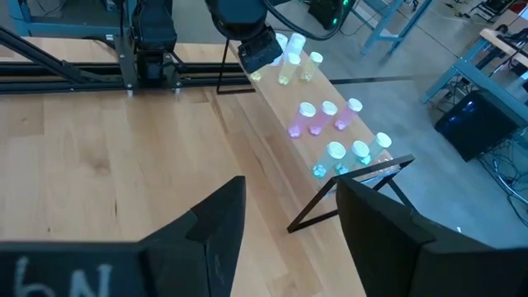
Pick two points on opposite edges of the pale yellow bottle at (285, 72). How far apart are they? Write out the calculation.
Physical size ≈ 6.3 cm
Endpoints: (281, 83), (295, 54)
Size in the image = sqrt((295 - 281)^2 + (83 - 54)^2) = 32 px
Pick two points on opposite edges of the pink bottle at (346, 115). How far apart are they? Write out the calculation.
Physical size ≈ 6.4 cm
Endpoints: (338, 129), (357, 100)
Size in the image = sqrt((357 - 338)^2 + (129 - 100)^2) = 35 px
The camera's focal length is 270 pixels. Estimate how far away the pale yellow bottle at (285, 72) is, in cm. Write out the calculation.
Depth = focal length * physical size / size in the image = 270 * 6.3 / 32 = 53.2 cm
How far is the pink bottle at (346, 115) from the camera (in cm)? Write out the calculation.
Depth = focal length * physical size / size in the image = 270 * 6.4 / 35 = 49.4 cm
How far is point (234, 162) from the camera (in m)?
0.575
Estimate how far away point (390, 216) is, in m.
0.072
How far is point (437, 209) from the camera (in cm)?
195.6
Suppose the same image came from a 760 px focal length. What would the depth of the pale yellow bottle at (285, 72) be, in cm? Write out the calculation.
Depth = focal length * physical size / size in the image = 760 * 6.3 / 32 = 149.6 cm
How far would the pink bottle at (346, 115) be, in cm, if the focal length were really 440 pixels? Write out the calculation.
Depth = focal length * physical size / size in the image = 440 * 6.4 / 35 = 80.5 cm
